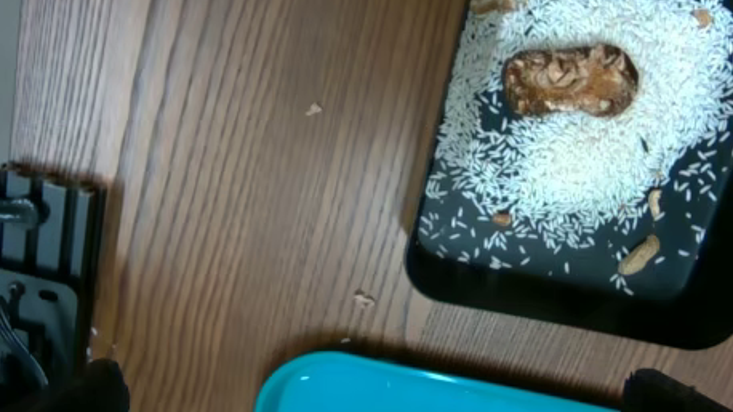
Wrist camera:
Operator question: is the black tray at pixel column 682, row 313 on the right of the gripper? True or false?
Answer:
True.
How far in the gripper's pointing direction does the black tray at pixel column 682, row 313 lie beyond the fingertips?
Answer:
17.6 cm or so.
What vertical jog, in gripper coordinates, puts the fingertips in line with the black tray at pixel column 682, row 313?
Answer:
It's 12.0 cm down.
